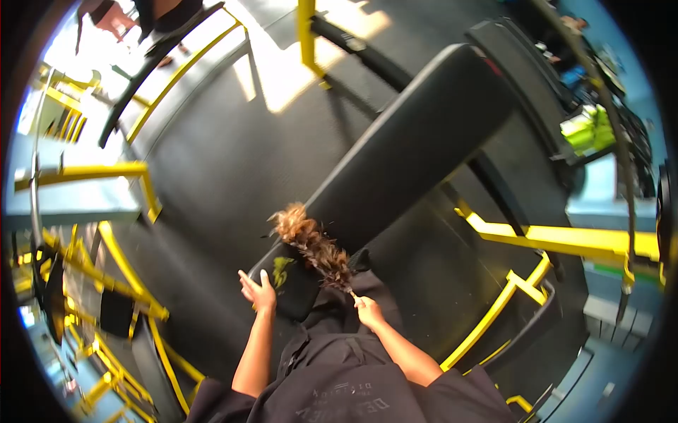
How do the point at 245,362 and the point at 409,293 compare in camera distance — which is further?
the point at 409,293

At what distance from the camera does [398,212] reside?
2.355 feet

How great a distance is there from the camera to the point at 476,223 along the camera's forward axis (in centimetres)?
98.9

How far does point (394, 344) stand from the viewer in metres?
0.45

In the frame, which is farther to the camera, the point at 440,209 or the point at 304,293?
the point at 440,209

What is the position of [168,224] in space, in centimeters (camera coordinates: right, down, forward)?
(-116.2, 7.0, 113.3)

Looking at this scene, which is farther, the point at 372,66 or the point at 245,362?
the point at 372,66

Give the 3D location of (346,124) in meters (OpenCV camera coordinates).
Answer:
(0.034, -0.517, 1.183)

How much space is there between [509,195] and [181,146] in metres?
1.71

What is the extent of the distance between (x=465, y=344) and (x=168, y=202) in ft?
7.91

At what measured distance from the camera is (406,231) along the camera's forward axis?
1261 mm

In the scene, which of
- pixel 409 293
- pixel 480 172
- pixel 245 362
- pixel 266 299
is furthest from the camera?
pixel 409 293

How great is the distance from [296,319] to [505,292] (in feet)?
5.40

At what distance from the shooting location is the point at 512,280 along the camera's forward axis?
52.49 inches

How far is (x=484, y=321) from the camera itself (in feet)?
4.23

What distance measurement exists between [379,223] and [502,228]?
71.6 cm

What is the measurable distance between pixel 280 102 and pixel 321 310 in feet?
4.20

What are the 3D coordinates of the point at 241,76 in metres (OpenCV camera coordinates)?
(-0.663, -0.919, 1.131)

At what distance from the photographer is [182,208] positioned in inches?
45.09

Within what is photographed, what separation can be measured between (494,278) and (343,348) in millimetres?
1474

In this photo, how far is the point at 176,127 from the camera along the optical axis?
1033 mm

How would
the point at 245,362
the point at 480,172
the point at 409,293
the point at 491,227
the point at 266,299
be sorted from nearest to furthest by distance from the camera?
the point at 245,362
the point at 266,299
the point at 480,172
the point at 491,227
the point at 409,293

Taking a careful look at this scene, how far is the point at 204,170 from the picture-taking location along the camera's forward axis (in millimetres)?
1136
